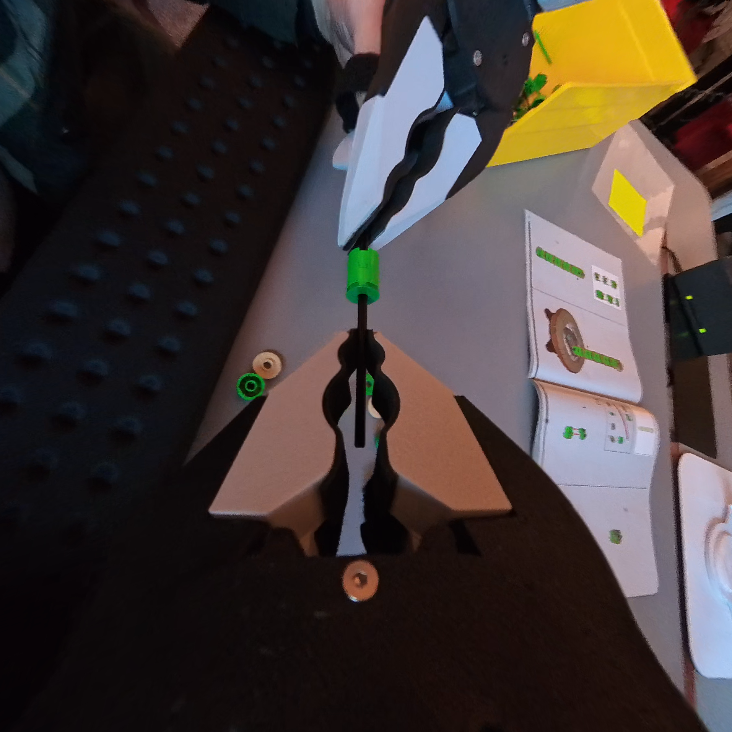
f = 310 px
> Depth ordering question: the open instruction booklet seen at x=586, y=357 in front of the black perforated seat seen at x=117, y=237 relative to the camera?
No.
> Where along the depth axis is the thin black axle seen at x=360, y=317, counting from the camera?
143 millimetres.
> Can you tell if the white tray seen at x=705, y=555 is more than 900 millimetres away from the camera?
No.
> Between pixel x=339, y=129 and pixel x=528, y=183, which is nearer the lens?
Pixel x=339, y=129.
> pixel x=528, y=134 further than 600 millimetres from cam
No.
> How far back from the lens is pixel x=561, y=421?
285 millimetres.
> Next, the distance between the open instruction booklet seen at x=586, y=357 and pixel x=246, y=527.
381 millimetres.
> Give me the depth of pixel x=554, y=428.
282 millimetres.
